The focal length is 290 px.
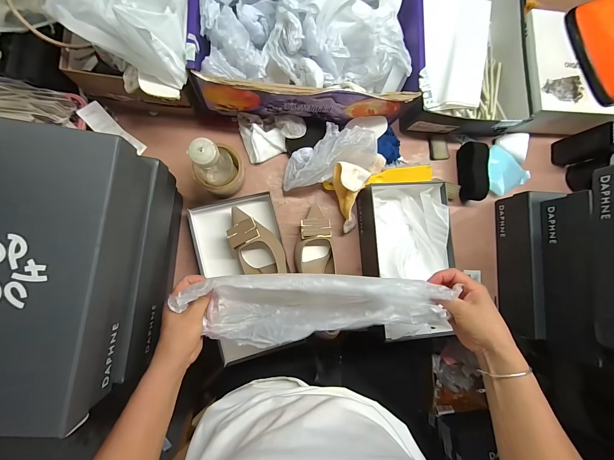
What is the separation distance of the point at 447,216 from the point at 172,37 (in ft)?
1.810

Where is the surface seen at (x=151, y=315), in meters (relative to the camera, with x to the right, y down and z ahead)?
(-0.241, 0.132, 0.443)

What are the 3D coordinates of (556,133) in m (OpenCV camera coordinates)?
(0.592, -0.229, 0.678)

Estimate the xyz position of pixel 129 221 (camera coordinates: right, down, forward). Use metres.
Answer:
(-0.225, -0.010, 0.363)

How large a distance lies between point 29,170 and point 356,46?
53.6 cm

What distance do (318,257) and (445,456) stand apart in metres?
0.858

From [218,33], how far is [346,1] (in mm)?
222

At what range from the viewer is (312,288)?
1.264ft

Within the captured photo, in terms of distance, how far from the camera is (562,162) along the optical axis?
0.690 metres

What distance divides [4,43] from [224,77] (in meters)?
0.317

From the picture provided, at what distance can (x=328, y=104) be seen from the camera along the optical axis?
1.737 ft

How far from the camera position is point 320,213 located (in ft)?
1.963

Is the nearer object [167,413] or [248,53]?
[167,413]

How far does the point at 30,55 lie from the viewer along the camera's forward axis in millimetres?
439

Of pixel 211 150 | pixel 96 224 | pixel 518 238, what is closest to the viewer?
pixel 96 224

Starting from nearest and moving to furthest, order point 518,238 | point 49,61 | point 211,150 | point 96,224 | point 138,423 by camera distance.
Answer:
1. point 96,224
2. point 138,423
3. point 211,150
4. point 49,61
5. point 518,238

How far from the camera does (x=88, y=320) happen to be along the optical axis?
285 mm

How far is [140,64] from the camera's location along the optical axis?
1.456 ft

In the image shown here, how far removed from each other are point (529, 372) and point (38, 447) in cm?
161.0

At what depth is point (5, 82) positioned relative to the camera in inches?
19.10

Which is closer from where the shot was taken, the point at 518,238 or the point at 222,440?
the point at 222,440

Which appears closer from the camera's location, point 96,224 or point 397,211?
point 96,224

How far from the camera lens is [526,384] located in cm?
34.4
